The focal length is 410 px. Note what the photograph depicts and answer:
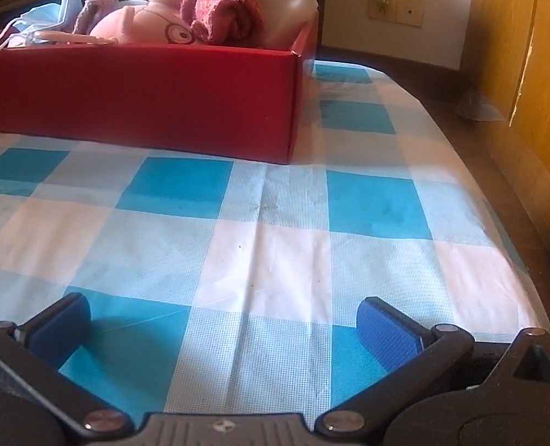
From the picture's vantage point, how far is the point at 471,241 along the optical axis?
19.7 cm

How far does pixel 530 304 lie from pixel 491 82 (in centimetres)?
89.0

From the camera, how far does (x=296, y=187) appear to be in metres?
0.221

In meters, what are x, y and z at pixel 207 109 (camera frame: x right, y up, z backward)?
(-0.038, 0.064, -0.222)

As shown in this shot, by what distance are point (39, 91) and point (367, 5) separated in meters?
1.060

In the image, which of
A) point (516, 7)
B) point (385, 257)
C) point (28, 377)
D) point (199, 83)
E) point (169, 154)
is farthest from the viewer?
point (516, 7)

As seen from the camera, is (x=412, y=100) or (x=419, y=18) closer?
(x=412, y=100)

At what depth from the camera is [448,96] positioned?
113.9cm

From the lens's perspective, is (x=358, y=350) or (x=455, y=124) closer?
(x=358, y=350)

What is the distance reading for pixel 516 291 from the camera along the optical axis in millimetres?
170

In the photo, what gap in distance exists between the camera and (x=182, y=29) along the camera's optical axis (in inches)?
9.16

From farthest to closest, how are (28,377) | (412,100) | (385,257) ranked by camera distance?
(412,100)
(385,257)
(28,377)

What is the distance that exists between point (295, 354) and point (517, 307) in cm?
10.8

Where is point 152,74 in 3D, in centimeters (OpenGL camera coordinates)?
(-6.8, 8.4, -21.3)

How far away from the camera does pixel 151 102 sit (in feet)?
0.736

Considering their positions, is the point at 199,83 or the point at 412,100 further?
the point at 412,100

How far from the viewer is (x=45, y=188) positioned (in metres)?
0.203

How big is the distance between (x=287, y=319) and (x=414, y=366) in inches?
3.08

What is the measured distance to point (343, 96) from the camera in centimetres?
33.2

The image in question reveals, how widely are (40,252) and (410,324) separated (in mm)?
156

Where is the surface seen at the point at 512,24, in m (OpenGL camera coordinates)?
(0.548, 0.428, -0.719)

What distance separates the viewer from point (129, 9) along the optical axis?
22.0 centimetres

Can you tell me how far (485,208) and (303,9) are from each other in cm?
18.1
